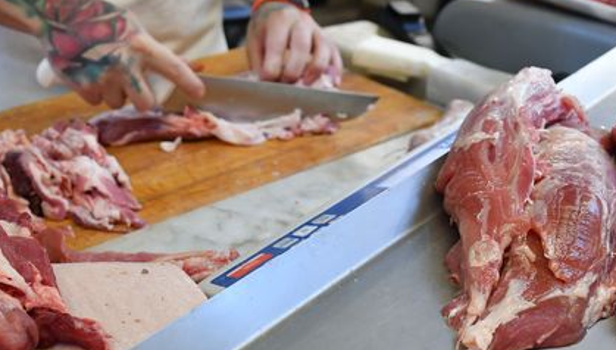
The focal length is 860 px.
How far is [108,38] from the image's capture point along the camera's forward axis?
223 cm

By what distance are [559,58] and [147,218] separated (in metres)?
1.70

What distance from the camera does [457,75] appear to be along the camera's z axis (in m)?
2.77

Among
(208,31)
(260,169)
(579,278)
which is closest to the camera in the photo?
(579,278)

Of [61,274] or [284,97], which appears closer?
[61,274]

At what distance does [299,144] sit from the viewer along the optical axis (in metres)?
2.48

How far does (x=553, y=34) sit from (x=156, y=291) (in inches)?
78.8

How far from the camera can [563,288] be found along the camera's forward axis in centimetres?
160

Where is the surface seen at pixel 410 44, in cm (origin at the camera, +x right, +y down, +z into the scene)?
(35, -46, 309)

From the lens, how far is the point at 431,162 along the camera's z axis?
1.95 meters

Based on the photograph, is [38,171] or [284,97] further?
[284,97]

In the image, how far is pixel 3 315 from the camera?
4.37ft

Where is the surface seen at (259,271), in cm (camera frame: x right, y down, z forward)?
(-9, 17, 152)

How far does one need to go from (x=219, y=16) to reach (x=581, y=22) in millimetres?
1276

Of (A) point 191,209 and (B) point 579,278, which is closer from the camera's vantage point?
(B) point 579,278

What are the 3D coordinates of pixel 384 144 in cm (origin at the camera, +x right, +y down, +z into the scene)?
(21, -9, 253)

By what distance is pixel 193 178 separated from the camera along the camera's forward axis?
89.2 inches

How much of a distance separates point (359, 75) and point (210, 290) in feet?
4.94

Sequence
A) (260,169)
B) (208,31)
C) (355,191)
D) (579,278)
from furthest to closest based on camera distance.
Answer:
(208,31) > (260,169) > (355,191) > (579,278)

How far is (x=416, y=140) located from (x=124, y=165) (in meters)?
0.80

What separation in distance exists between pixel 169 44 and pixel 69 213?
119cm

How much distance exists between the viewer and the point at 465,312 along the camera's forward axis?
158 centimetres

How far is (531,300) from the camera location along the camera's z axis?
159 cm
